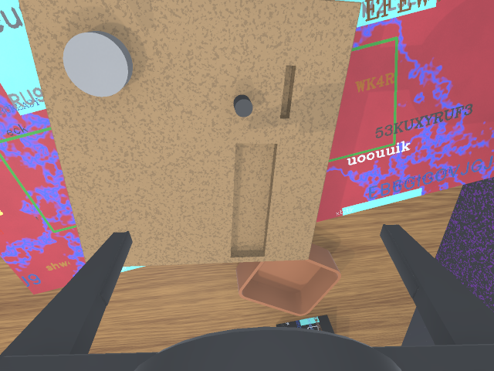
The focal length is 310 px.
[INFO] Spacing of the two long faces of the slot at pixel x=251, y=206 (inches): 1.0 inches
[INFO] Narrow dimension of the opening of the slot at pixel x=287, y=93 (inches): 0.2 inches
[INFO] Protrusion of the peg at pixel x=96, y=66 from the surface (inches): 0.4 inches
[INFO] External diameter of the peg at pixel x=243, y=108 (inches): 0.4 inches
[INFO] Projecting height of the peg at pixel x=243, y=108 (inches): 0.4 inches
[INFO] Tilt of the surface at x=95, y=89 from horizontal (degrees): 0°
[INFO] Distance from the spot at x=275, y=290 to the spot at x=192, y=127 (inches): 7.8 inches
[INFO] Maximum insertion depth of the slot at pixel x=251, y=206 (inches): 0.3 inches
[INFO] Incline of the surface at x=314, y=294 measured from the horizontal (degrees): 90°
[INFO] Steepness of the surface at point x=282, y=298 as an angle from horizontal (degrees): 90°
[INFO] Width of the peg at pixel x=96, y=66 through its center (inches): 1.1 inches
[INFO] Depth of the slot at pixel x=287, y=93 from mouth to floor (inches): 0.3 inches
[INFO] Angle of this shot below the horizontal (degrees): 60°
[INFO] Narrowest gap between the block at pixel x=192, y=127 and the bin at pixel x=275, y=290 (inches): 0.2 inches
